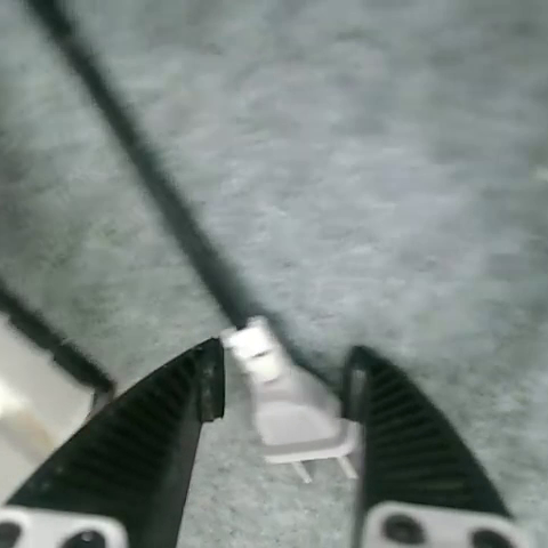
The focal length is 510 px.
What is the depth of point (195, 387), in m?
0.110
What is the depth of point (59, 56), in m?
0.093
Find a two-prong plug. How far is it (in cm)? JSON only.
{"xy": [283, 404], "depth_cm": 12.0}
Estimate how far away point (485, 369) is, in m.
0.108
